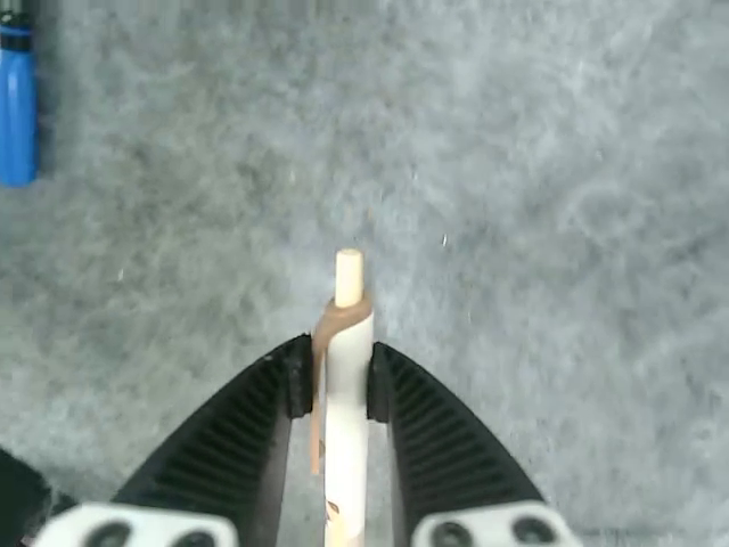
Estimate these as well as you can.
1. Verify: point (229, 91) has smaller depth from the camera than point (111, 349). Yes or no?
yes
2. Point (483, 313) — depth (centimeters)? No need to be exact. Say it as you would aloud.
eighteen centimetres
3. camera distance: point (104, 455) less than point (685, 184)? Yes or no?
no
4. Depth estimate for point (422, 201), please. Measure in centimeters. No need to be exact. Say it as you would aloud.
sixteen centimetres
5. Is point (583, 116) more distant from the camera than 9 centimetres? Yes or no?
yes
